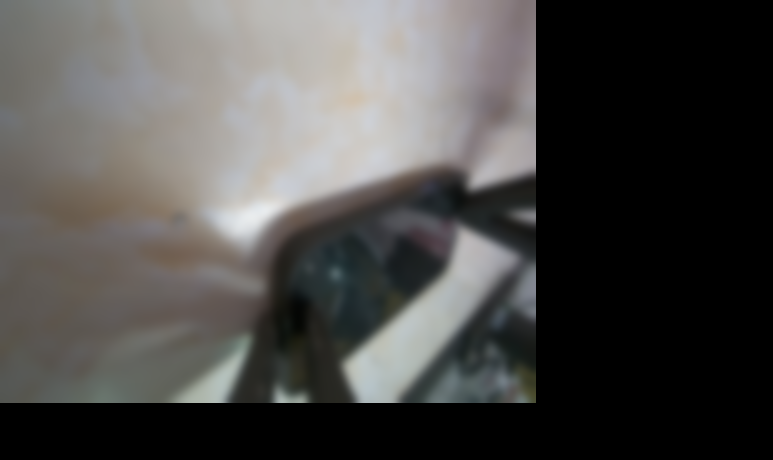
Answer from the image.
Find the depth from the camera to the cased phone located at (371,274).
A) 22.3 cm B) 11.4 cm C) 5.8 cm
B
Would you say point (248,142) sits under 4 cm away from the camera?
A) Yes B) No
B
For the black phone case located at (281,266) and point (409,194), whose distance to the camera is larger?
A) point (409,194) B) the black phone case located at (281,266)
A
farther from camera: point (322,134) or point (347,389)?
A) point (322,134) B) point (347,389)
A
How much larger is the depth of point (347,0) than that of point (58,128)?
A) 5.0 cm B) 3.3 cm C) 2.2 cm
C
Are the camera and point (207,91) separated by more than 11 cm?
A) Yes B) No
B
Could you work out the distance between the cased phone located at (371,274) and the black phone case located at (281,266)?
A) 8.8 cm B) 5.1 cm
B
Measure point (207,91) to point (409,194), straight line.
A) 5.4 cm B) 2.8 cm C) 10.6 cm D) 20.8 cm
C
